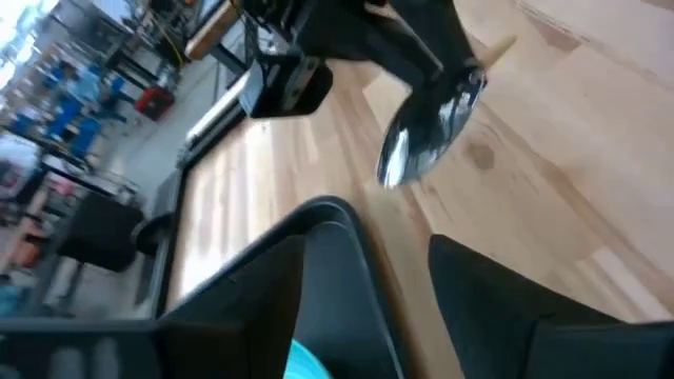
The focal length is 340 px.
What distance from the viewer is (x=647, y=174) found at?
0.203m

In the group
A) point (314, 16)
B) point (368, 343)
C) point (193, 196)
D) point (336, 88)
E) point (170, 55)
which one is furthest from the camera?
point (170, 55)

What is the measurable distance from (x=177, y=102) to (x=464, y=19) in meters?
5.216

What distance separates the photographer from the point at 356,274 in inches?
12.17

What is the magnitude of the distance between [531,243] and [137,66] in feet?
19.856

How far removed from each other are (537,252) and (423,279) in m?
0.082

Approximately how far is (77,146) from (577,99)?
5895mm

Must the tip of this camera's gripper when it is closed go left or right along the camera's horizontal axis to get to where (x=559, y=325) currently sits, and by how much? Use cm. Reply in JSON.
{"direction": "right", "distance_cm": 2.6}

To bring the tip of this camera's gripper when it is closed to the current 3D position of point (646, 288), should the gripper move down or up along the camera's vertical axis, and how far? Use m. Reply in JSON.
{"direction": "down", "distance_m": 0.032}

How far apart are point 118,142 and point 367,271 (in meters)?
6.271

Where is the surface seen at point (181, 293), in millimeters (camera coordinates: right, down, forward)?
(-233, 149, 501)

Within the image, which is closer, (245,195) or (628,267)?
(628,267)

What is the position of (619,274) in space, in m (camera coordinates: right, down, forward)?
(0.157, 0.046, 0.189)

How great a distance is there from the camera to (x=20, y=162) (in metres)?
3.426

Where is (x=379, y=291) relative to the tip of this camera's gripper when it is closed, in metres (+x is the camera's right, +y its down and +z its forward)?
(0.022, 0.059, 0.161)

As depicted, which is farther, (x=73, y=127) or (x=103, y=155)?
(x=103, y=155)

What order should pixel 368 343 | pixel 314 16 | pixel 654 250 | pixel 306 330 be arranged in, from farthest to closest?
pixel 306 330 → pixel 368 343 → pixel 654 250 → pixel 314 16

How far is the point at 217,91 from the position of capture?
153.30 inches

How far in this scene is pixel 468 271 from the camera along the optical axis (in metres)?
0.081

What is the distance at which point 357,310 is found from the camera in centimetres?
28.9

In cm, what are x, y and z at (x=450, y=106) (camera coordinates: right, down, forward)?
(4.5, -3.5, 13.8)

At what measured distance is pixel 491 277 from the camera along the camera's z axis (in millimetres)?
76

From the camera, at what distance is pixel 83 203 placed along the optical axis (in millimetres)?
3102

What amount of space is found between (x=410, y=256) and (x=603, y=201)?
0.450 feet

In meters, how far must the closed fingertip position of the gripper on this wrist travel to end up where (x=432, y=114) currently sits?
0.067

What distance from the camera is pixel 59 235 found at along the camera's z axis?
9.531ft
